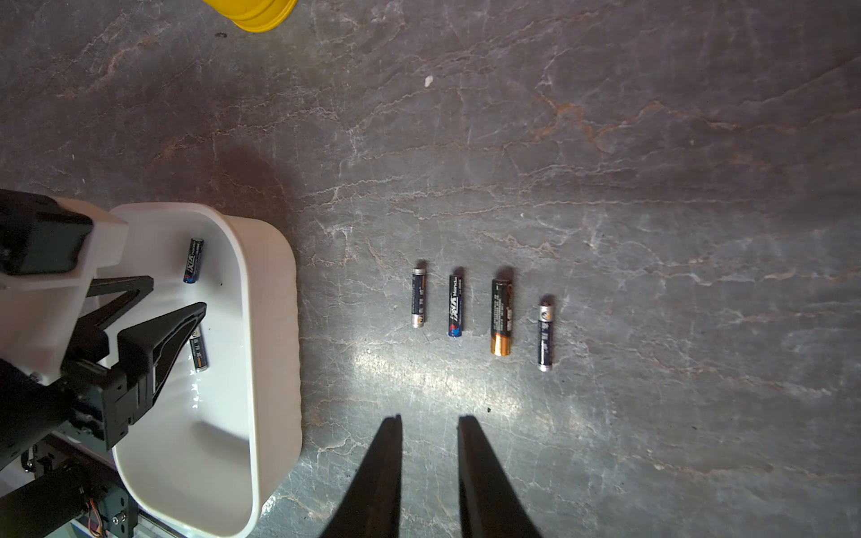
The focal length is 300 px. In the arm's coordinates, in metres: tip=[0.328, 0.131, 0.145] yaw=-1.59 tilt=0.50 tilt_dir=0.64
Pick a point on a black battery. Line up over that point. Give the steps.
Black battery: at (455, 281)
Going straight down, the gripper lands at: (484, 324)
Offset right in the image ≈ -0.020 m
Offset up in the image ≈ 0.031 m
Image right, in the arm's axes = (cos(yaw), sin(yaw)) = (cos(-1.59), sin(-1.59)) = (-0.019, -1.000)
Image up, in the arm's axes = (-sin(yaw), cos(yaw)) = (1.000, -0.019)
Move = offset right × image right + offset up × image up = -0.020 × (-0.019, -1.000) + 0.031 × (1.000, -0.019) = (0.031, 0.019) m
Target = tip + move = (0.328, 0.131) + (0.031, 0.019) = (0.359, 0.150) m
Length of the move = √(0.031² + 0.019²) = 0.036 m
Lined up already (within 0.02 m)? 0.036 ≥ 0.02, so no
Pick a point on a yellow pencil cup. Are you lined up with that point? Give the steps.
Yellow pencil cup: at (261, 21)
Going straight down, the gripper lands at: (484, 324)
Offset right in the image ≈ -0.180 m
Offset up in the image ≈ 0.221 m
Image right, in the arm's axes = (cos(yaw), sin(yaw)) = (cos(-1.59), sin(-1.59)) = (-0.019, -1.000)
Image up, in the arm's axes = (-sin(yaw), cos(yaw)) = (1.000, -0.019)
Move = offset right × image right + offset up × image up = -0.180 × (-0.019, -1.000) + 0.221 × (1.000, -0.019) = (0.224, 0.176) m
Target = tip + move = (0.328, 0.131) + (0.224, 0.176) = (0.552, 0.307) m
Length of the move = √(0.224² + 0.176²) = 0.285 m
Lined up (within 0.02 m)? 0.285 ≥ 0.02, so no
